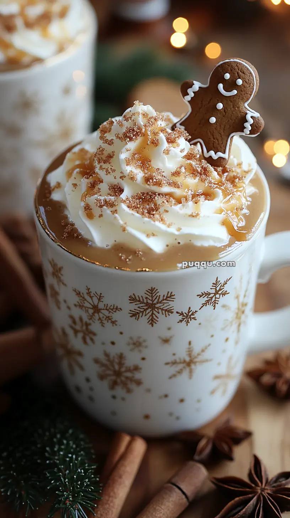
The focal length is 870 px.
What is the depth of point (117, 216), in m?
0.302
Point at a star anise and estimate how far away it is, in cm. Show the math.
Location: (216, 442)
Endpoints: (178, 438), (251, 434)
Apparent span = √((251 - 178)² + (438 - 434)²) = 73 px
Actual span ≈ 3.0 cm
Depth = focal length × actual span / apparent span = 870 × 3.0 / 73 = 35.8 cm
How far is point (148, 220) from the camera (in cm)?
30.0
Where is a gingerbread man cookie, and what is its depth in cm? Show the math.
Location: (221, 109)
Endpoints: (204, 157), (240, 59)
Apparent span = √((240 - 204)² + (157 - 59)²) = 104 px
Actual span ≈ 3.8 cm
Depth = focal length × actual span / apparent span = 870 × 3.8 / 104 = 31.8 cm
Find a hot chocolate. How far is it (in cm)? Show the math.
Location: (149, 196)
Endpoints: (38, 191), (263, 199)
Apparent span = √((263 - 38)² + (199 - 191)²) = 225 px
Actual span ≈ 8.0 cm
Depth = focal length × actual span / apparent span = 870 × 8.0 / 225 = 30.9 cm
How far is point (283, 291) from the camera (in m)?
0.423
